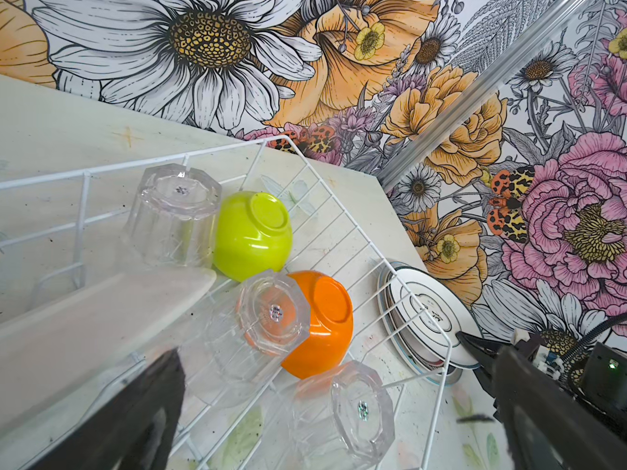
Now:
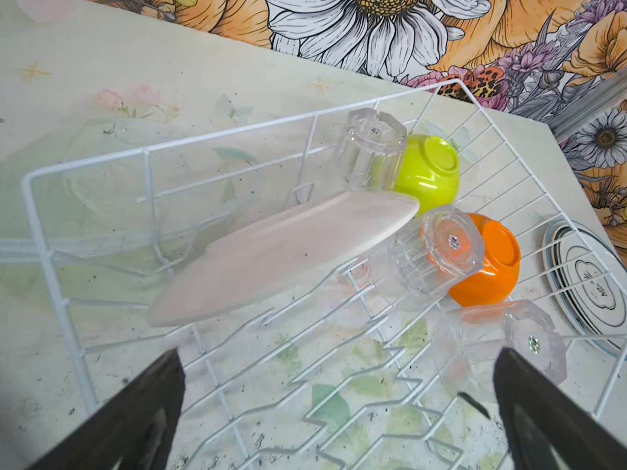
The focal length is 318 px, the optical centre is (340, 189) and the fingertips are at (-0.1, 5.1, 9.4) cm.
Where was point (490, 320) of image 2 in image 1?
[320, 395]
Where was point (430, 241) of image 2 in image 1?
[246, 318]
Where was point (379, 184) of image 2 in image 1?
[191, 253]
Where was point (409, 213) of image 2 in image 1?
[193, 296]
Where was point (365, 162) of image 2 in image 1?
[167, 229]
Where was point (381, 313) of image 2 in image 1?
[195, 421]
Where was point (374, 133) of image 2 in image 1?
[179, 193]
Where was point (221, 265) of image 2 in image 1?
out of view
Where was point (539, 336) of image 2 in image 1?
[368, 399]
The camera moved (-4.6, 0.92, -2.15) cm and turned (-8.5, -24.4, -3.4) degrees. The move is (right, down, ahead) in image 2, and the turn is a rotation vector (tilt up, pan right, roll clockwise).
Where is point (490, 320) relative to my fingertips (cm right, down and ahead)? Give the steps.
In image 1: (320, 395)
Lens distortion: small
With the camera's turn undone = (320, 395) rotated by (8.5, 24.4, 3.4) degrees = (446, 345)
Shift in x = 446 - 490 = -44 px
Pixels from centre = 446 - 340 = 106 px
Depth = (focal length * move right - pixels from centre * move ahead) / shift = (318 * (-4.6) - 106 * (-2.15)) / (-44) = (-1462.8 - (-227.9)) / (-44) = -1234.9 / (-44) = 28.1 cm
Right of the camera ~ 13.3 cm
Down from the camera ~ 10.9 cm
Offset = (right, down, depth) - fingertips = (13.3, 10.9, 28.1) - (-0.1, 5.1, 9.4) = (13.4, 5.8, 18.7) cm
If I closed now, would that point be between the fingertips? no
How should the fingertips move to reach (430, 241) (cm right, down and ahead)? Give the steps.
In image 1: (246, 318)
Lens distortion: small
With the camera's turn undone = (246, 318) rotated by (8.5, 24.4, 3.4) degrees = (380, 260)
Shift in x = 380 - 430 = -50 px
Pixels from centre = 380 - 340 = 40 px
Depth = (focal length * move right - pixels from centre * move ahead) / shift = (318 * (-4.6) - 40 * (-2.15)) / (-50) = (-1462.8 - (-86)) / (-50) = -1376.8 / (-50) = 27.5 cm
Right of the camera ~ 7.8 cm
Down from the camera ~ 4.2 cm
Offset = (right, down, depth) - fingertips = (7.8, 4.2, 27.5) - (-0.1, 5.1, 9.4) = (7.9, -0.9, 18.1) cm
If I closed now, would that point be between the fingertips? no
